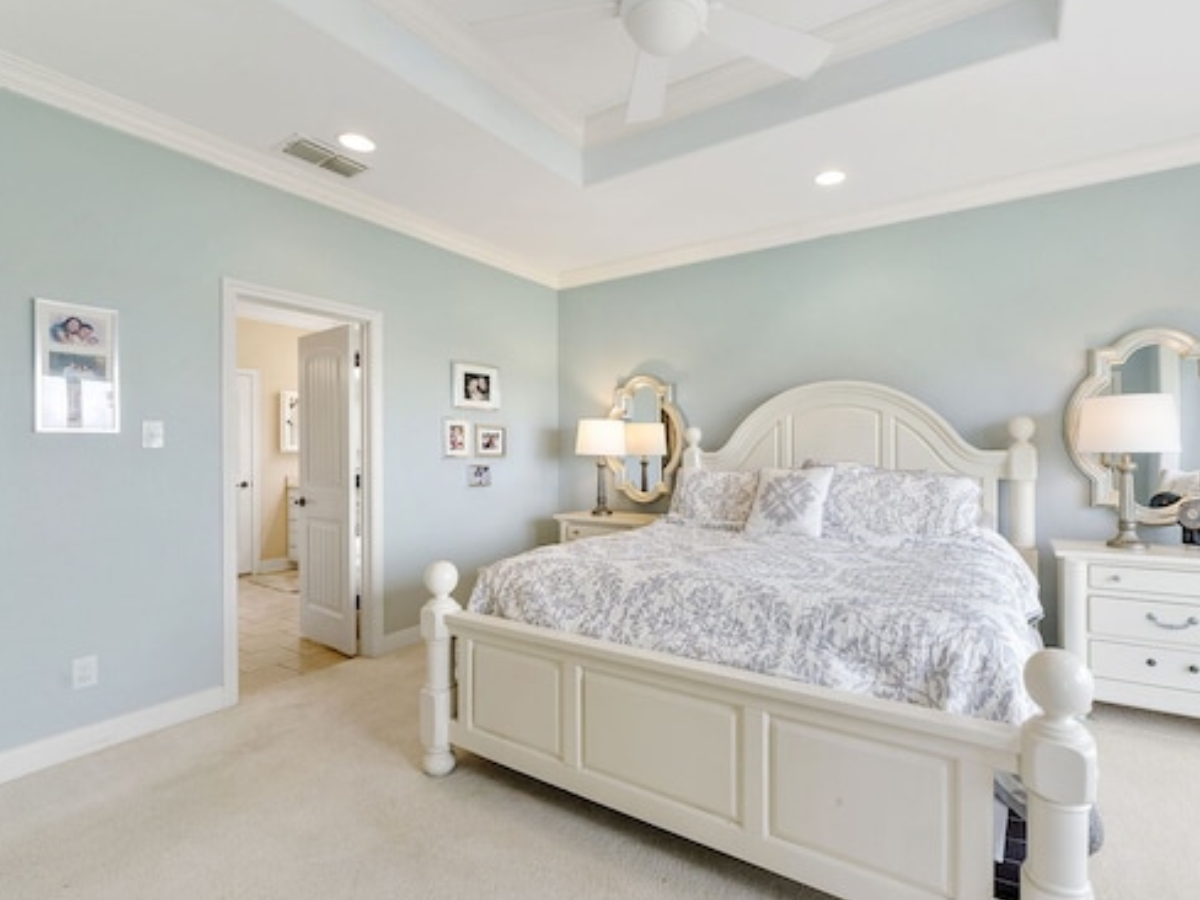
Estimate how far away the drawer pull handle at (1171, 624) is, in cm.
254.3
